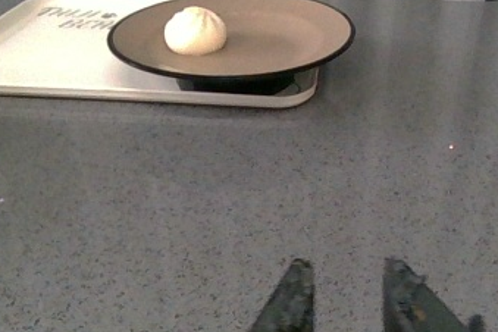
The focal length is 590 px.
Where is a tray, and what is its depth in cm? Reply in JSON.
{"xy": [43, 49], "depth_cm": 62.3}
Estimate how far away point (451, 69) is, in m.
0.582
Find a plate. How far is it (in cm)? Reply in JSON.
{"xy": [281, 34], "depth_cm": 58.3}
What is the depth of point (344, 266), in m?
0.340
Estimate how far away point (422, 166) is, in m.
0.431
